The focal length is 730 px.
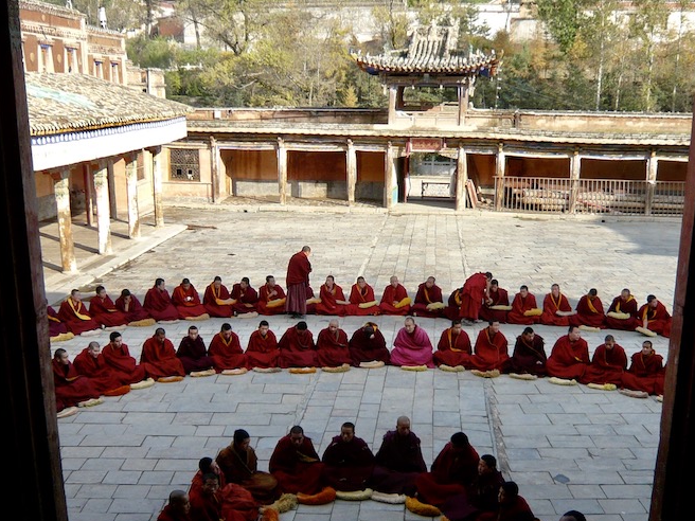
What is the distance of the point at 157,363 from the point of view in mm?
10840

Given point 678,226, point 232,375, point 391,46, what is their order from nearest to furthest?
1. point 232,375
2. point 678,226
3. point 391,46

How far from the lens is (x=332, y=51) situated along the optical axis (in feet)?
128

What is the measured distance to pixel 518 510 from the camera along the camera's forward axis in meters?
6.30

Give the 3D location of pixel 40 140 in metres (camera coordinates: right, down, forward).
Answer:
(-6.05, -2.37, 14.45)

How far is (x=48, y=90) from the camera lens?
1820 centimetres

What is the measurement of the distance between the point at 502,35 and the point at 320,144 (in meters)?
20.8

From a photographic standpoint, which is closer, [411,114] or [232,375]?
[232,375]

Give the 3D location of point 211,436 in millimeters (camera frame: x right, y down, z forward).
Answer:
(-1672, 2169, 8971)

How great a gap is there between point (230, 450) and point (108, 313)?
268 inches

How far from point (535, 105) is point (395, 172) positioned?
15.0m

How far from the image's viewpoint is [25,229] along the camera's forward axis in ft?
9.50

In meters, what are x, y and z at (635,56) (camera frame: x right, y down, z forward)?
(14.46, -10.24, 36.61)

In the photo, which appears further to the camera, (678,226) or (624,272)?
(678,226)

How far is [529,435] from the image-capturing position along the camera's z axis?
29.4 ft

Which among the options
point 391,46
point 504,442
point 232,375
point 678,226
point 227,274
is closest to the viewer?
point 504,442

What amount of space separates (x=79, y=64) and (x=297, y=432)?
85.3 ft

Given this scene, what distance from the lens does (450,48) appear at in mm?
28429

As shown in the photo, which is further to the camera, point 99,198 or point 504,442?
point 99,198

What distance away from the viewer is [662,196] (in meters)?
26.8

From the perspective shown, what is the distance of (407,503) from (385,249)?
45.4 ft

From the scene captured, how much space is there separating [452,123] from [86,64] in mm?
15024

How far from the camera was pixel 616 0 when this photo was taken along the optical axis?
36313 millimetres
